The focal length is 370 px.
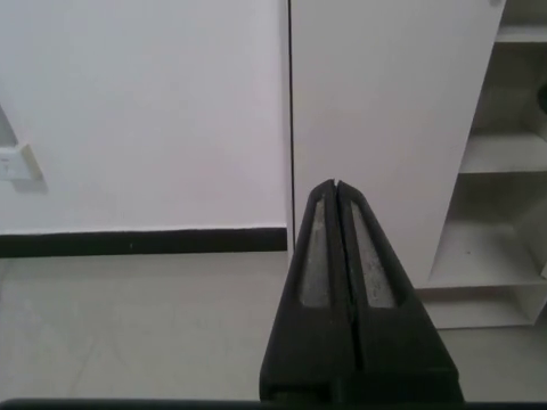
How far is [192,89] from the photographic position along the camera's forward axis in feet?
2.28

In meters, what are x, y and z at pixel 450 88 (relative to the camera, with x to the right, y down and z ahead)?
(0.215, -0.142, 0.433)

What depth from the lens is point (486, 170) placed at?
0.56 metres

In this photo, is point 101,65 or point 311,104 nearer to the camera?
point 311,104

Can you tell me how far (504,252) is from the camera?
68.4 cm

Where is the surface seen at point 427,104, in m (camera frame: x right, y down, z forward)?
(0.192, -0.125, 0.446)

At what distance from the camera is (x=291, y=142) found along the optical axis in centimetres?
47.1

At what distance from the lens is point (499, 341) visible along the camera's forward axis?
69.2 cm

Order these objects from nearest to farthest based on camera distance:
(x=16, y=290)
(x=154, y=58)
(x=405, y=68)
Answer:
(x=405, y=68)
(x=154, y=58)
(x=16, y=290)

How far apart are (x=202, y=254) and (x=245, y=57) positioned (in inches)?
17.35

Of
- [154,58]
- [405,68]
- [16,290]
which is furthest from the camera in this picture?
[16,290]

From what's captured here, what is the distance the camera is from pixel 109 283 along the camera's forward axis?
824mm

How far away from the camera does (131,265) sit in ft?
2.80

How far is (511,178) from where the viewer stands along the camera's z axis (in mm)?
720

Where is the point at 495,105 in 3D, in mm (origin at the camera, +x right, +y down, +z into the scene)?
(436, -197, 692)

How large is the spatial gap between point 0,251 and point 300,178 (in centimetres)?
75.8

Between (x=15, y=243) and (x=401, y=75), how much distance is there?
876 mm

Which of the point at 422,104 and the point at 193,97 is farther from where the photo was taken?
the point at 193,97

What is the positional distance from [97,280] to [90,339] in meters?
0.14

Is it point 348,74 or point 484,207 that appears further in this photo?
point 484,207

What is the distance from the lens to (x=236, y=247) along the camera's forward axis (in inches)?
33.84

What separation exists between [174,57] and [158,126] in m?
0.14

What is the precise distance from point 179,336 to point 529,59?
32.83 inches
